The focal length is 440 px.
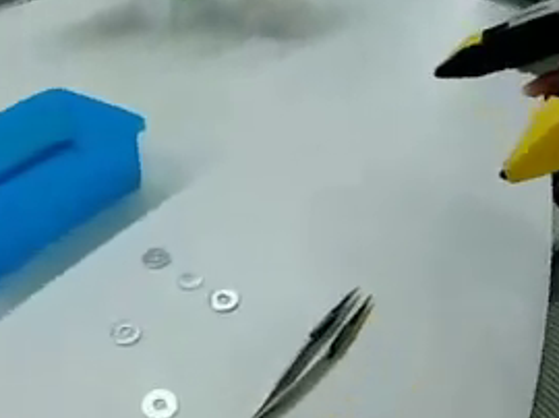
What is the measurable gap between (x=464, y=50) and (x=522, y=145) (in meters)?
0.132

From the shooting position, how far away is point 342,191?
0.322m

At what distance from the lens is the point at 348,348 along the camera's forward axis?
21.7 cm

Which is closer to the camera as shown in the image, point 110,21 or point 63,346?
point 63,346

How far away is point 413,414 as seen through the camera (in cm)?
18.9

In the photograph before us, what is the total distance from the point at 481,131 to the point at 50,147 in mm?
425

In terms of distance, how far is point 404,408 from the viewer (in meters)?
0.192

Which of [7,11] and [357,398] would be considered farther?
[7,11]

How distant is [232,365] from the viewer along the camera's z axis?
0.202m

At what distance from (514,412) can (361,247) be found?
0.141 m

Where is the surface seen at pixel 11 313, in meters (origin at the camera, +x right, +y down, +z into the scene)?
(-0.148, 0.059, 0.206)

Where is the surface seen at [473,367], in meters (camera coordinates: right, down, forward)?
(0.110, 0.083, 0.212)

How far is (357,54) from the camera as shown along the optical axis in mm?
579

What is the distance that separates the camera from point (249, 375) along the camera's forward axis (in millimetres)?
199

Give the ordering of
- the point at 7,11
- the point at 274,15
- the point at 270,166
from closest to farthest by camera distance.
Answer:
the point at 270,166 → the point at 274,15 → the point at 7,11

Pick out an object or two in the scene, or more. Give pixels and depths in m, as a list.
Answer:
- washers (160, 406): 0.180 m

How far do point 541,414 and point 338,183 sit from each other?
217 millimetres

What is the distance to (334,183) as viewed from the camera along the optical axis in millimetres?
329
